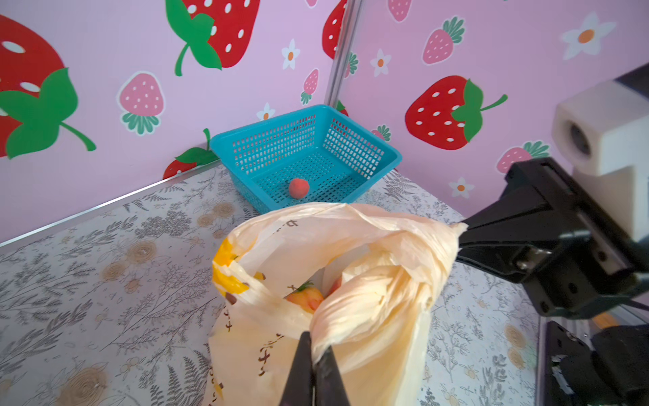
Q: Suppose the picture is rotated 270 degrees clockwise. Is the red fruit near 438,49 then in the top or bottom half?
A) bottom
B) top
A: B
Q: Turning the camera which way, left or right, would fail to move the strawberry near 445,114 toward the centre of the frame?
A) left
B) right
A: A
